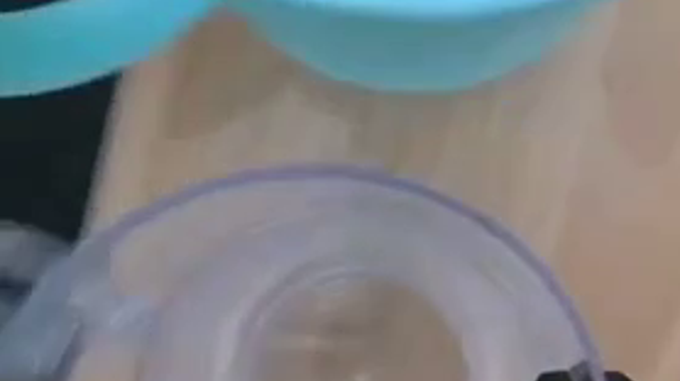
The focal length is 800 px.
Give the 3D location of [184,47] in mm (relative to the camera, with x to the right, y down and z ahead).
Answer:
(-29, -28, 169)

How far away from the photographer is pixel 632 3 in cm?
16.0

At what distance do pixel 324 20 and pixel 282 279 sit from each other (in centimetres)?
7.7

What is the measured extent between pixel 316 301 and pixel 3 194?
3.99 inches

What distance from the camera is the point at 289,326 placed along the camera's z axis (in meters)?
0.15

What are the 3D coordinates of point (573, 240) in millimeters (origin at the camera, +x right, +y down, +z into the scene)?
(49, 10, 161)

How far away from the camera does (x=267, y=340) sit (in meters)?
0.15

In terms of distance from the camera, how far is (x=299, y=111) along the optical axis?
167mm

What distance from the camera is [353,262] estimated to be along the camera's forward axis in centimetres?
14.9

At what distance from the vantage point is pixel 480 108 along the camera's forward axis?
0.16 m

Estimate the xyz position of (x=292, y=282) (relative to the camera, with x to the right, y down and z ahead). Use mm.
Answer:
(-8, 17, 149)

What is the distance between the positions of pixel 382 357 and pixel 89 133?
10.1cm

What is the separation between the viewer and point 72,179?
0.21 metres

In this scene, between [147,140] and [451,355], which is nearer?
[451,355]

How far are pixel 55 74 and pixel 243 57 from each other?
0.05 m

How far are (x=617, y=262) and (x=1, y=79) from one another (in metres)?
0.11

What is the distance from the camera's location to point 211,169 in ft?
0.56

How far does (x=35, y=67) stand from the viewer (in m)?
0.12
